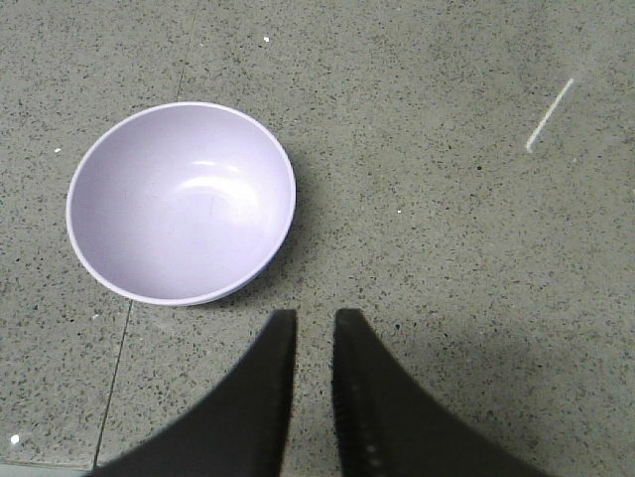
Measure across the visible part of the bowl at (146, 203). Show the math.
Actual size ≈ 13.5 cm
Edges: (66, 203), (294, 203)
Size in pixels = 294 − 66 = 228 px
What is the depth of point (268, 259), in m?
0.28
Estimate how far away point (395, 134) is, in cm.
38.4
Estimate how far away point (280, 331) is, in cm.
10.2
